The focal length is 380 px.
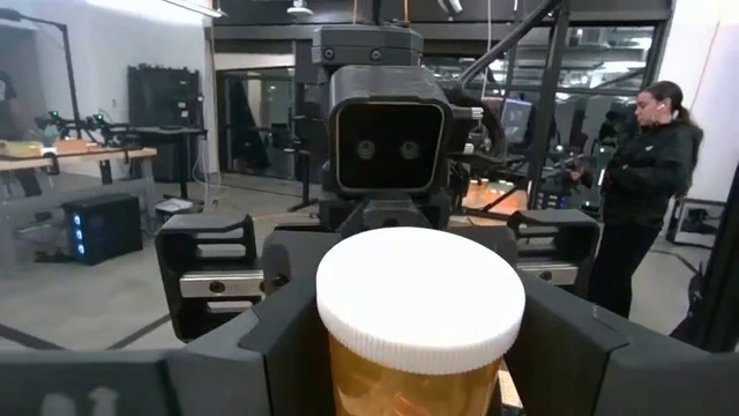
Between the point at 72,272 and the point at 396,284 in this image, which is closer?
the point at 396,284

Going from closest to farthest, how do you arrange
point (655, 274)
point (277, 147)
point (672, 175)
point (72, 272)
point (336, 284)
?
point (336, 284) < point (672, 175) < point (72, 272) < point (655, 274) < point (277, 147)

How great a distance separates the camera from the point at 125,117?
13.998 ft

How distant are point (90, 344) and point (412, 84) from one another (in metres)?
2.700

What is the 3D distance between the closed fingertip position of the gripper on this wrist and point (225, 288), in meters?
0.086

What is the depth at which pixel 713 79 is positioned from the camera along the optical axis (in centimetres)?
381.3

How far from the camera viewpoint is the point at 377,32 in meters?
0.196

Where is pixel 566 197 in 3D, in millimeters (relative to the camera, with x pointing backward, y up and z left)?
(-2432, 96, -1263)

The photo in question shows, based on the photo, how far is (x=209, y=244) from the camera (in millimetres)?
159

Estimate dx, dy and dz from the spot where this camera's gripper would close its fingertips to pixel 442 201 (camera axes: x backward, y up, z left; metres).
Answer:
(-0.056, 0.024, -0.021)

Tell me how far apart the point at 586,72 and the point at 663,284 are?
2.611 meters

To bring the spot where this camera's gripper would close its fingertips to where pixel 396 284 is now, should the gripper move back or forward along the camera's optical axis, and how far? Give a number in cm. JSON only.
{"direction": "back", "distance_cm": 3.1}

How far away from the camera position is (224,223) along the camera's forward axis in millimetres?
156

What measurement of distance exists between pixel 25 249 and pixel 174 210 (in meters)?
1.294

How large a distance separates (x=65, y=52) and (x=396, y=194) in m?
4.920

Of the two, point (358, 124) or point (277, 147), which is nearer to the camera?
point (358, 124)

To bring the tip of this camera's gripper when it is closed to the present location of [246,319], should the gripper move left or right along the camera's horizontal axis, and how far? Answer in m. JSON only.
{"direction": "left", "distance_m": 0.034}

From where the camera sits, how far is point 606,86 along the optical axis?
14.508ft

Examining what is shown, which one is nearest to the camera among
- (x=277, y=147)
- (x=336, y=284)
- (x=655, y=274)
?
(x=336, y=284)

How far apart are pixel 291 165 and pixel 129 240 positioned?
8.770 feet

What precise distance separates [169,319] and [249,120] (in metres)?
3.792

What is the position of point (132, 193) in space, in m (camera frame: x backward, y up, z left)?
(-3.464, 0.170, 2.250)

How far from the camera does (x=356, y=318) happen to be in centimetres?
6.9

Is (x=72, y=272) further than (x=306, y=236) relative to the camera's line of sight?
Yes

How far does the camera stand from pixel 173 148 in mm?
4458

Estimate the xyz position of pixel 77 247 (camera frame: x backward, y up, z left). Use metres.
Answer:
(-3.050, -0.298, 2.435)

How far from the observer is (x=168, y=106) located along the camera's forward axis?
14.784ft
